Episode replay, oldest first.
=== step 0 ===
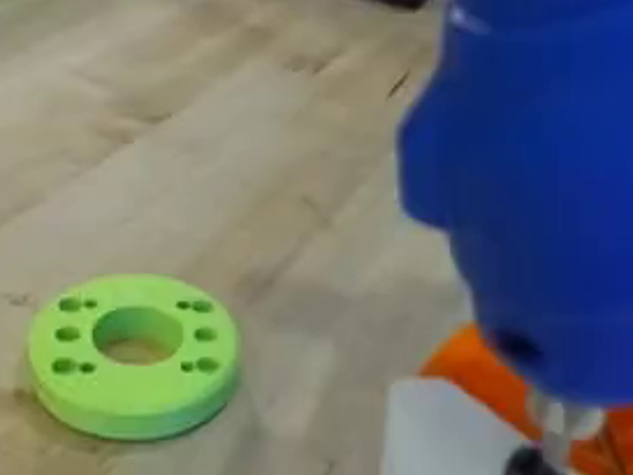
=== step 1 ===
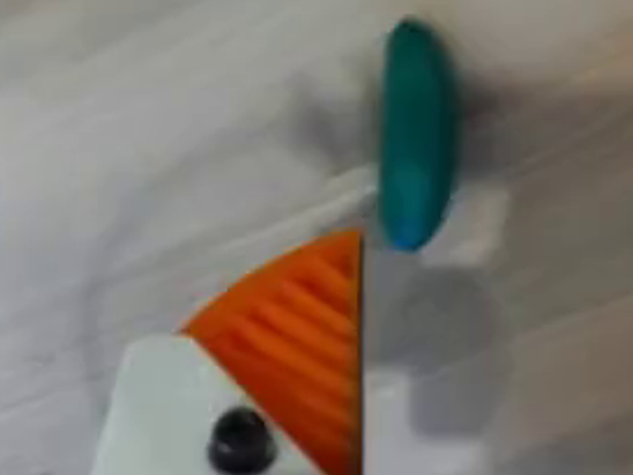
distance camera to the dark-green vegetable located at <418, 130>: 32.1 cm
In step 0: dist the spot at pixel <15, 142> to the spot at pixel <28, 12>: 19.6 cm
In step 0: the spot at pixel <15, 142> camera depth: 51.4 cm
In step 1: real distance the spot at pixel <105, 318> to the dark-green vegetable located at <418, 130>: 16.2 cm
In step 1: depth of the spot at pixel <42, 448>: 37.7 cm
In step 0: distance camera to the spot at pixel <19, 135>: 52.2 cm
